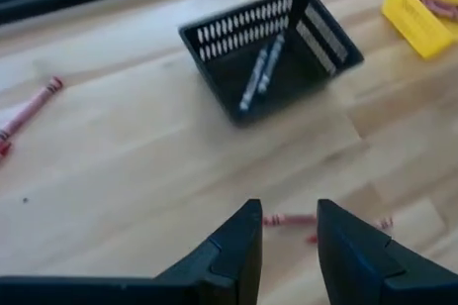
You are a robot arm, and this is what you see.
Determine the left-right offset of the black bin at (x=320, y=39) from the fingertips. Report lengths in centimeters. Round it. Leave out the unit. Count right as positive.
5
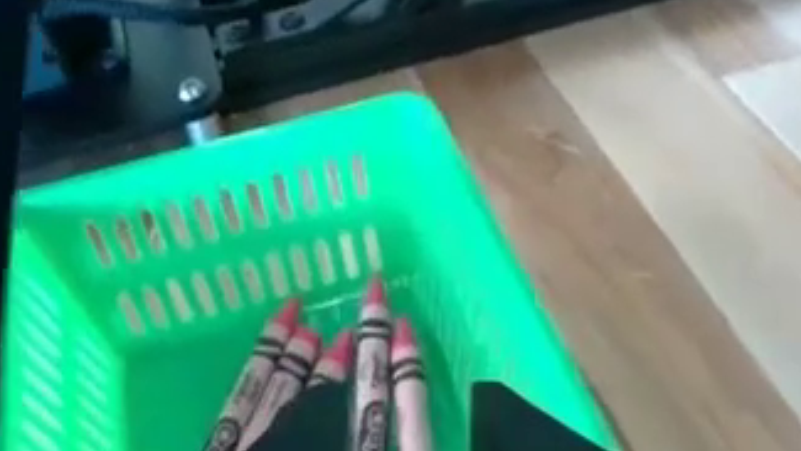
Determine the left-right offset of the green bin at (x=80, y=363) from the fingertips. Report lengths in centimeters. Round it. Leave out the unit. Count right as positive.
-8
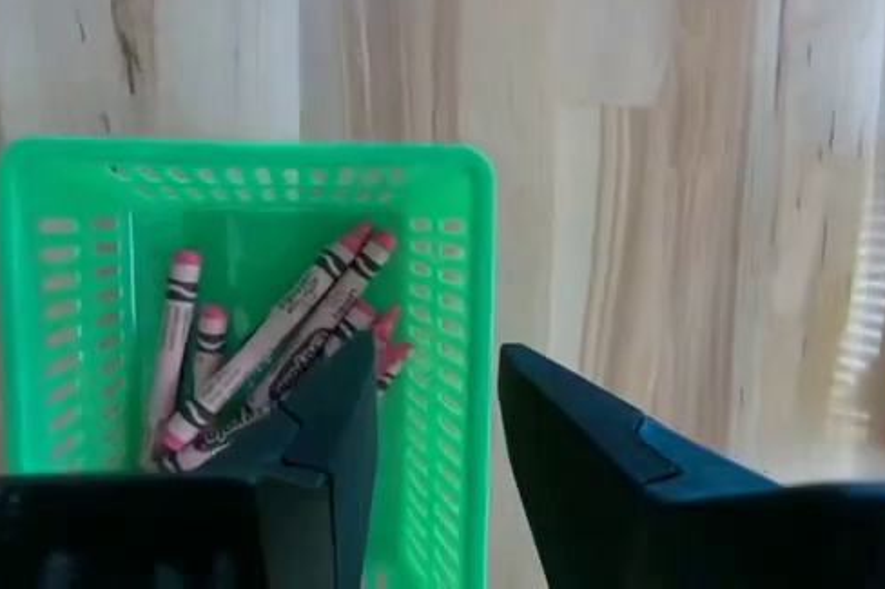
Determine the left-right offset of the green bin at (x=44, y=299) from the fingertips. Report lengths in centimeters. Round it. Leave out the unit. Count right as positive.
-10
